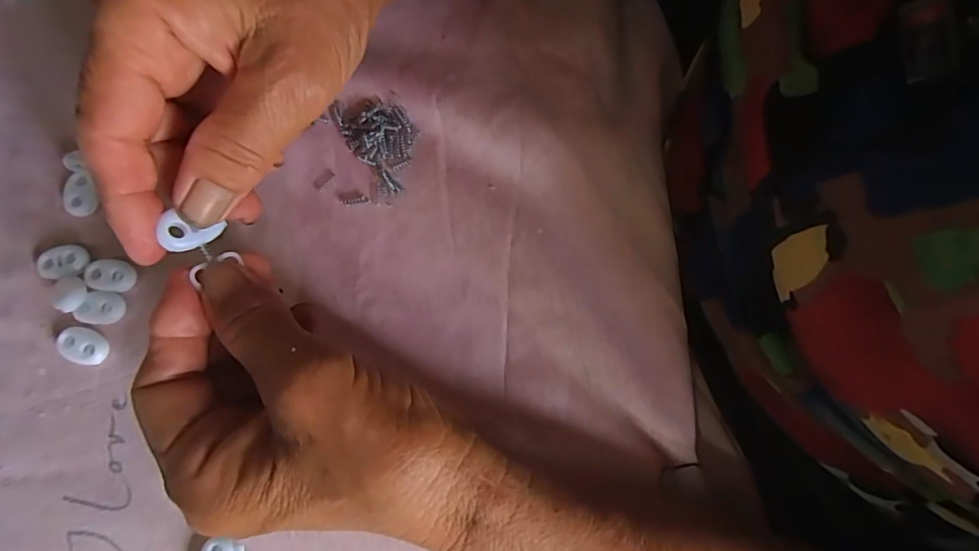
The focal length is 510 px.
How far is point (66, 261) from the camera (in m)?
0.239
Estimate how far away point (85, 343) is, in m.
0.232
